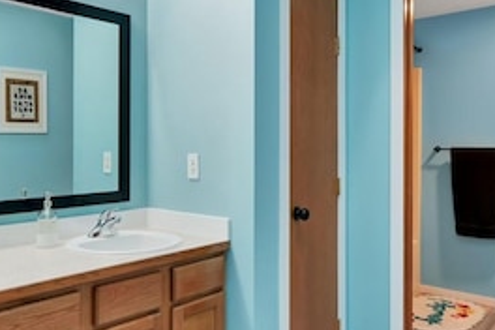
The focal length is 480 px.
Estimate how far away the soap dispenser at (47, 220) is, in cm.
198.7
